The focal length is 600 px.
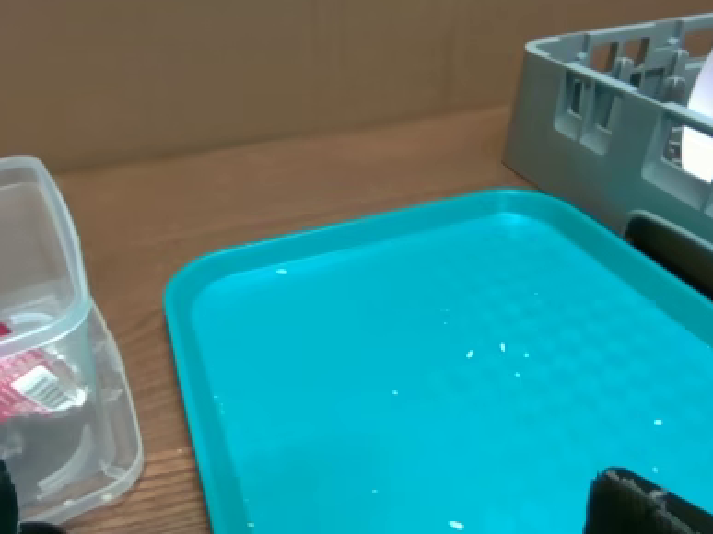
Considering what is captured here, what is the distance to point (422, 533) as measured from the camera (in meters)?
0.26

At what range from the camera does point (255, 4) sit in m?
0.55

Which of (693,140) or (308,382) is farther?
(693,140)

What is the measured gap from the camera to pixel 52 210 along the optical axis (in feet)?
0.97

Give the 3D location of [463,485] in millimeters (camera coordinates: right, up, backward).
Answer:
(49, -101, -279)

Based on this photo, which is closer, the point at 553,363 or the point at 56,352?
the point at 56,352

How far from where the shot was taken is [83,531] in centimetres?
25.7

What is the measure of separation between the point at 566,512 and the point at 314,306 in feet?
0.62

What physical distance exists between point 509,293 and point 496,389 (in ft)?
0.29

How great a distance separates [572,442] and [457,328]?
96 mm

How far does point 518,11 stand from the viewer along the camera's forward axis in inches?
24.91

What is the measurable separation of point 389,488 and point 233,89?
0.43 meters

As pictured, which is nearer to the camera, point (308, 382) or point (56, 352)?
point (56, 352)

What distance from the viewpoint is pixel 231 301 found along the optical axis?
392 millimetres

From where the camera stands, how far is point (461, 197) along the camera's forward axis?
47.5 cm

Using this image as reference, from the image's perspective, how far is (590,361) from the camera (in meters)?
0.34

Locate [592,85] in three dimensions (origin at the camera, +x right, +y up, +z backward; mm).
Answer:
(169, 131, -449)

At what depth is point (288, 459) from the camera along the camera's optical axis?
289 millimetres

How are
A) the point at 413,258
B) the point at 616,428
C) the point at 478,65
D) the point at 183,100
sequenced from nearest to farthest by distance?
the point at 616,428, the point at 413,258, the point at 183,100, the point at 478,65

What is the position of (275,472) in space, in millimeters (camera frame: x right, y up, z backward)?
(-39, -99, -283)

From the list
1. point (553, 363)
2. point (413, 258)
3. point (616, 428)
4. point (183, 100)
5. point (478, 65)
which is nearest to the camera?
point (616, 428)

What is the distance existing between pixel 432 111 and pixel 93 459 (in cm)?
52.8

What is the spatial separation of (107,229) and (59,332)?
29.1cm
